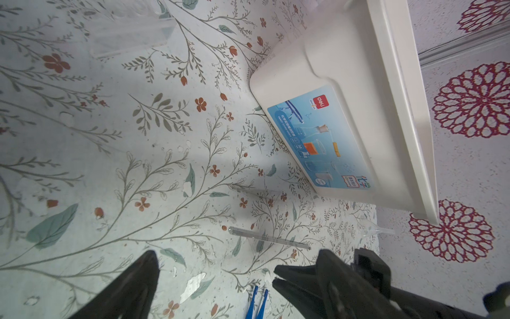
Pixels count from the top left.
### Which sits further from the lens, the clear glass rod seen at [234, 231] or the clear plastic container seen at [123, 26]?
the clear glass rod

